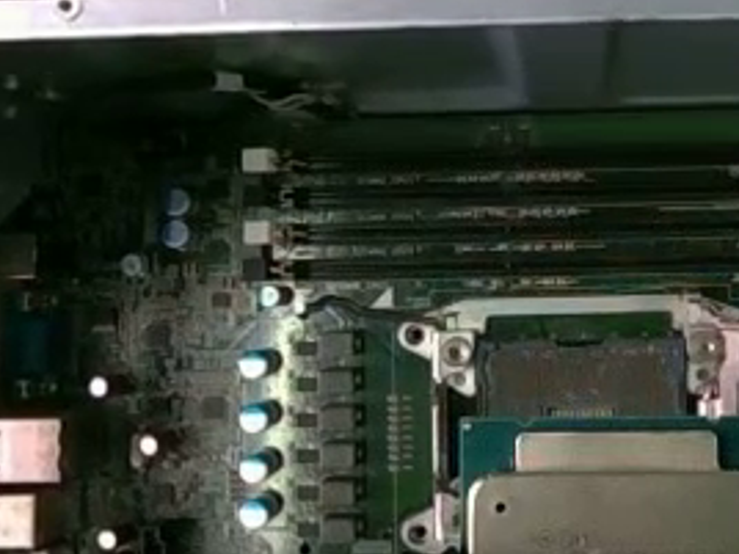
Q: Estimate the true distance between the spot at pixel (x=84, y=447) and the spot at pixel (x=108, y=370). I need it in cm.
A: 2.2 cm
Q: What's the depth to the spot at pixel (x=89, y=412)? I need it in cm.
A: 33.1 cm
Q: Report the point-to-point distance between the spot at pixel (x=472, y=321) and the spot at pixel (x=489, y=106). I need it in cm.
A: 6.2 cm
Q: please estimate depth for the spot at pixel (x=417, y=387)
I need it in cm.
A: 31.8 cm
